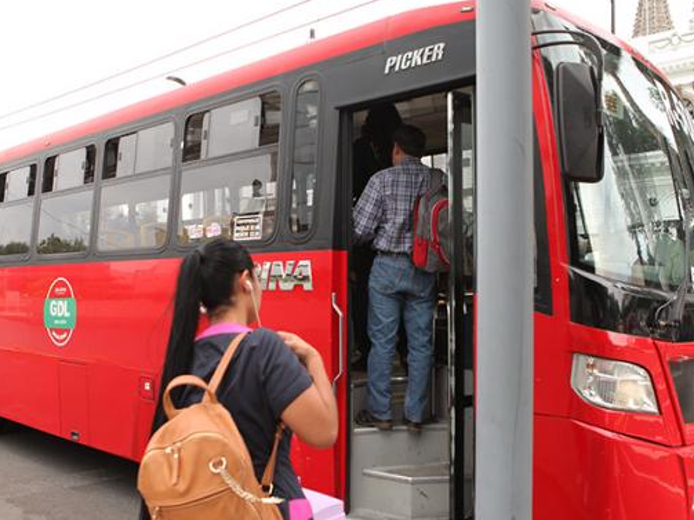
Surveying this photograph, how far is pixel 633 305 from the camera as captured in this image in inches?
127

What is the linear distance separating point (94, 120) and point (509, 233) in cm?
475

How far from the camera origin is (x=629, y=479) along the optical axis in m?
3.09

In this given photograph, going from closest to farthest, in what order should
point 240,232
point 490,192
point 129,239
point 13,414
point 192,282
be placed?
point 192,282 < point 490,192 < point 240,232 < point 129,239 < point 13,414

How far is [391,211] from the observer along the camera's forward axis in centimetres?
420

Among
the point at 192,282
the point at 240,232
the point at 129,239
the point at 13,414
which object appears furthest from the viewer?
the point at 13,414

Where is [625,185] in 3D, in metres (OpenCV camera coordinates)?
(1.40, -0.37, 3.55)

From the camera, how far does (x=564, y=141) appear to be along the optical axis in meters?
3.11

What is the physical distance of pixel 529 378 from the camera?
276cm

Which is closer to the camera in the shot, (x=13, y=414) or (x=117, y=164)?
(x=117, y=164)

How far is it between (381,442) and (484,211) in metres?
1.80

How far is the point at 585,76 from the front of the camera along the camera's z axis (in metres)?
3.12

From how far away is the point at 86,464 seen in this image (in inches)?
271

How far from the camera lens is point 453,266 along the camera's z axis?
3682 mm

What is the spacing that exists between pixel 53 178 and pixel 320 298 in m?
3.90

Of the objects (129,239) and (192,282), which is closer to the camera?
(192,282)

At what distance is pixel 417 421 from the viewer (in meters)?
4.01

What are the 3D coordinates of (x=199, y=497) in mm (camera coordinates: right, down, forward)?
(-377, 605, 1794)

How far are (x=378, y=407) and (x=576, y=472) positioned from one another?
1292 millimetres

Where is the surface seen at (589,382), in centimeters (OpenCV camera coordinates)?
(108, 55, 315)

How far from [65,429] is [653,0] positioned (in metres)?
57.0

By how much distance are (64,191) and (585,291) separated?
5074 millimetres
